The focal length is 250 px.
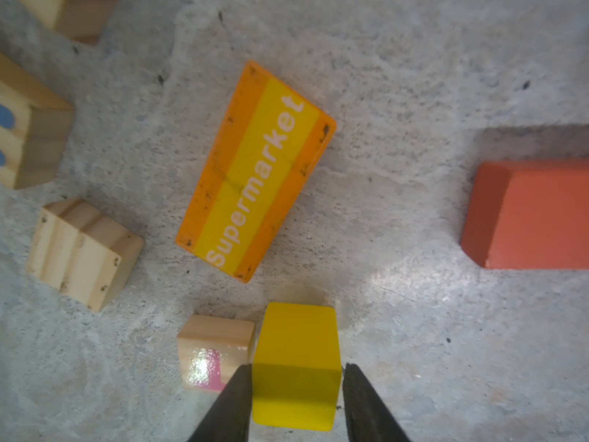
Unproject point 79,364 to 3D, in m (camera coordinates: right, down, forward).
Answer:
(-0.116, 0.072, 0.131)

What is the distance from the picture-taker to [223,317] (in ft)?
0.36

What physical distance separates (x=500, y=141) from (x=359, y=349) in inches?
3.65

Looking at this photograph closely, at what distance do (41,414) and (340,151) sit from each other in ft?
0.75

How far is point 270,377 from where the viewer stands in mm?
80

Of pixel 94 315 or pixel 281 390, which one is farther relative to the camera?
pixel 94 315

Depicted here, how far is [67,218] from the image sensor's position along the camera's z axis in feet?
0.29

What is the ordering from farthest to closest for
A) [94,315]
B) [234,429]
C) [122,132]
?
[94,315], [122,132], [234,429]

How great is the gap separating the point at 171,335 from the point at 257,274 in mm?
56

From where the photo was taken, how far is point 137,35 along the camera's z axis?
0.258 ft

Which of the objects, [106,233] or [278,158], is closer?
[278,158]

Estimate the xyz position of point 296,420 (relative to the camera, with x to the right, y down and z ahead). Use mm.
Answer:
(1, 66, 84)

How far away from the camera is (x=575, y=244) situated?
0.07 meters

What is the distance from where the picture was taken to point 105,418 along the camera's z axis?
145 millimetres

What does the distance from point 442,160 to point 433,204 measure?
0.047 feet

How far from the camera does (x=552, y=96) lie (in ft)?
0.24

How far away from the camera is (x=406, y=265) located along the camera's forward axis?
9.5 centimetres
